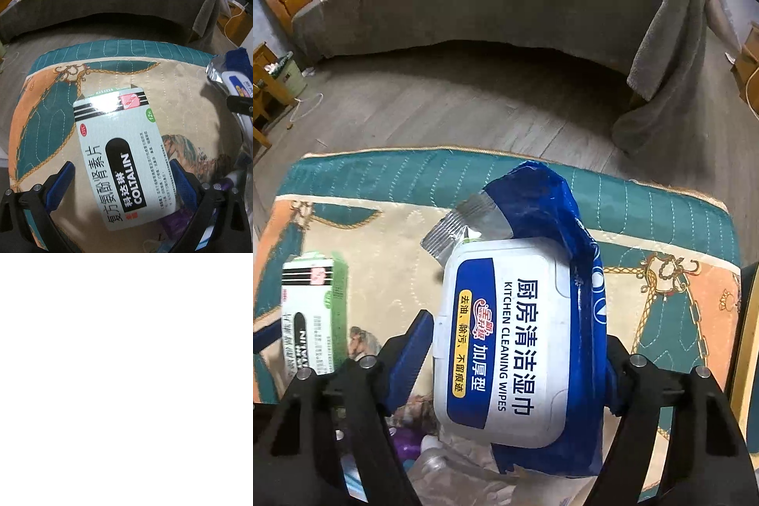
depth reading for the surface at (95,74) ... 13 cm
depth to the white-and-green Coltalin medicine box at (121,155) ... 9 cm
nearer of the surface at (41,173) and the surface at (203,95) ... the surface at (41,173)
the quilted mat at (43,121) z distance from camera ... 12 cm
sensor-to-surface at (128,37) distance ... 48 cm
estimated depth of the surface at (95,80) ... 13 cm
